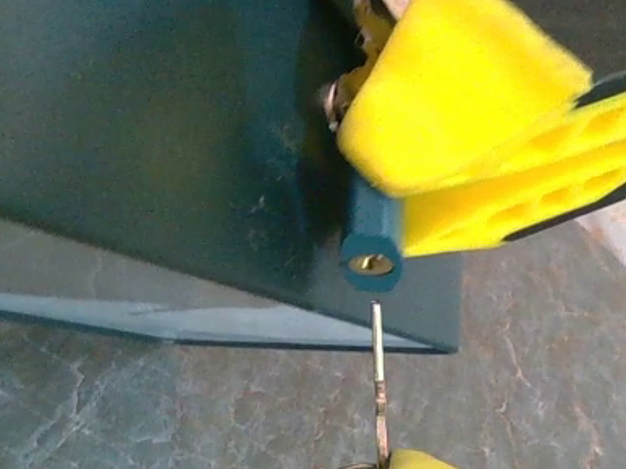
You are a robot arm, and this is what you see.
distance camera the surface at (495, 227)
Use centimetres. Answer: From the lens, the surface at (495, 227) is about 12.7 cm away.
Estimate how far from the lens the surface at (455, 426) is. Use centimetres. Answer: Seen from the camera, the surface at (455, 426) lies at a depth of 31.8 cm.
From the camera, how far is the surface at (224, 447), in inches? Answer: Seen from the camera, the surface at (224, 447) lies at a depth of 9.4 in.
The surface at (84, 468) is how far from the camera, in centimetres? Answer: The depth of the surface at (84, 468) is 20.7 cm.
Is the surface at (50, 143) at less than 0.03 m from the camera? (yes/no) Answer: No
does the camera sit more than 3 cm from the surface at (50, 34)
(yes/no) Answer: Yes
